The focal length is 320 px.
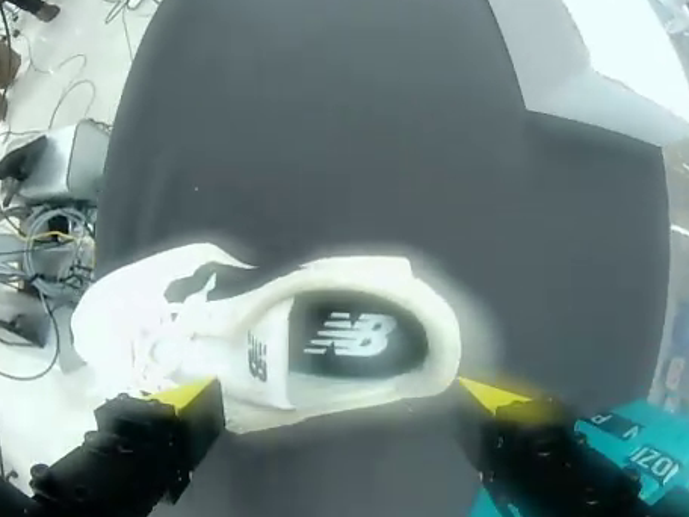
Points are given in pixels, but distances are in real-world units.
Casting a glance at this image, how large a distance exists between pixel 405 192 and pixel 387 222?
29 mm

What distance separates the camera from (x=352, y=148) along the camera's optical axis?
24.6 cm

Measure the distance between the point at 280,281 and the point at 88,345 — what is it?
170 mm

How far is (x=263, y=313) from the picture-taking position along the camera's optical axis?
0.15 meters

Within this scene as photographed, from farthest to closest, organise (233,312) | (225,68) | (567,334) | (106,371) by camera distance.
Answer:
(567,334)
(225,68)
(106,371)
(233,312)

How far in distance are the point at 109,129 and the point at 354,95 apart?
1019 millimetres

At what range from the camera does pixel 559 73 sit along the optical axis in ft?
0.82

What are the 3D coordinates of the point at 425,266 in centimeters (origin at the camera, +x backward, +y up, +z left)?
(-25.1, -0.6, -6.5)

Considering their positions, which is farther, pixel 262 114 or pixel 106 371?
pixel 262 114

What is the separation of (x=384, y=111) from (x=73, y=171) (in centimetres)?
90.7

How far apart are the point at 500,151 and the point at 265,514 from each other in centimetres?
42.9

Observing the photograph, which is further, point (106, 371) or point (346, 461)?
point (346, 461)

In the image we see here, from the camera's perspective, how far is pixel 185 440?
70 millimetres

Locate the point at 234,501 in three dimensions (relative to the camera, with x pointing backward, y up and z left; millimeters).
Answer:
(-245, -250, 113)

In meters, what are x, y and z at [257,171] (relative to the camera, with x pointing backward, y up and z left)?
(-0.242, 0.070, 0.069)

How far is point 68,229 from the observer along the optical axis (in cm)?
75.2

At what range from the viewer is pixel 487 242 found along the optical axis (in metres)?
0.25

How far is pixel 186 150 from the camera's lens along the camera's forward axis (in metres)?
0.24

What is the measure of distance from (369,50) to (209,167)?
0.577 ft

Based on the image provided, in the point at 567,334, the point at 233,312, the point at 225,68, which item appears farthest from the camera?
the point at 567,334

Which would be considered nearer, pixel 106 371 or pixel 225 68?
pixel 106 371

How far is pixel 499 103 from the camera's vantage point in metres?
0.25

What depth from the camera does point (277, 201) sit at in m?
0.24
